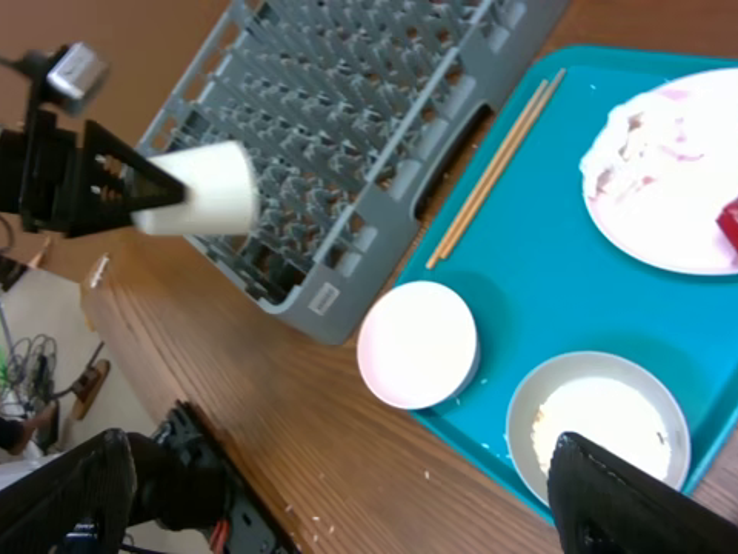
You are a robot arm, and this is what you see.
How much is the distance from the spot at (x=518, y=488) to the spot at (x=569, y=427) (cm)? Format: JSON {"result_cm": 6.5}
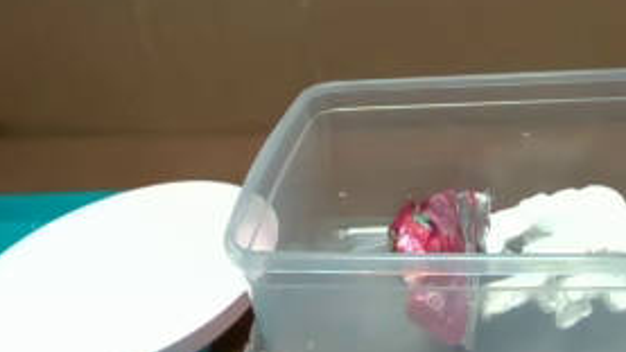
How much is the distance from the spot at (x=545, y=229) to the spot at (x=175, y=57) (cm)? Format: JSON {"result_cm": 38.1}
